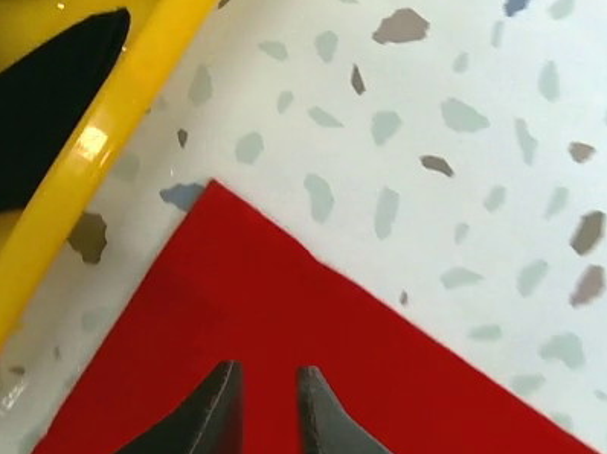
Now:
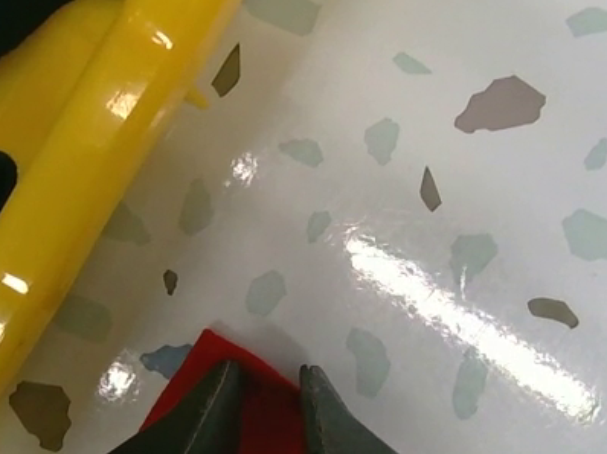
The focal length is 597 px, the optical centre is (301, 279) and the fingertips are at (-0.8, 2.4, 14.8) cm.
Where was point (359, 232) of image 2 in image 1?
[312, 108]
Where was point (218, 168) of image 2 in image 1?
[217, 58]
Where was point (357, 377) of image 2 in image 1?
[312, 207]
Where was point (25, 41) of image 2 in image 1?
out of view
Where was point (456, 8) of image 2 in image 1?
out of view
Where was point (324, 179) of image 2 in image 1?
[288, 69]
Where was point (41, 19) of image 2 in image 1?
out of view
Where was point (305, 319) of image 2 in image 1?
[277, 167]
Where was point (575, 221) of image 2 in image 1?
[448, 105]
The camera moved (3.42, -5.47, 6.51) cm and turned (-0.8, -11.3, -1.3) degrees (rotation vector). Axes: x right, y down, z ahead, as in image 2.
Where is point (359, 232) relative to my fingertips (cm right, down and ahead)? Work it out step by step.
Same point in image 1: (312, 108)
Lens distortion: small
With the camera's turn undone = (312, 108) rotated by (0.8, 11.3, 1.3) degrees = (436, 96)
Parallax in y = 96 - 232 = -136 px
Pixels from centre = 96 - 279 = -183 px
Depth = (focal length × move down - pixels from centre × move ahead) / parallax = (597 × (-5.47) - (-183) × 6.51) / (-136) = (-3265.59 - (-1191.33)) / (-136) = -2074.26 / (-136) = 15.3 cm
Right of the camera = (x - centre x) × depth / focal length = (359 - 301) × 15.3 / 597 = 1.5 cm
Down from the camera = (y - centre y) × depth / focal length = (232 - 279) × 15.3 / 597 = -1.2 cm
Offset = (right, down, depth) - fingertips = (1.5, -1.2, 15.3) - (-0.8, 2.4, 14.8) = (2.3, -3.6, 0.5) cm
If I closed now, would that point be between the fingertips? no
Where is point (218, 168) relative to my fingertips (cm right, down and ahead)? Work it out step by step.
Same point in image 1: (217, 58)
Lens distortion: small
With the camera's turn undone = (217, 58) rotated by (0.8, 11.3, 1.3) degrees = (340, 50)
Parallax in x = 340 - 218 = 122 px
Pixels from centre = 340 - 301 = 39 px
Depth = (focal length × move right - pixels from centre × move ahead) / parallax = (597 × 3.42 - 39 × 6.51) / 122 = (2041.74 - 253.89) / 122 = 1787.85 / 122 = 14.7 cm
Right of the camera = (x - centre x) × depth / focal length = (218 - 301) × 14.7 / 597 = -2.0 cm
Down from the camera = (y - centre y) × depth / focal length = (168 - 279) × 14.7 / 597 = -2.7 cm
Offset = (right, down, depth) - fingertips = (-2.0, -2.7, 14.7) - (-0.8, 2.4, 14.8) = (-1.2, -5.1, -0.1) cm
If I closed now, would that point be between the fingertips? no
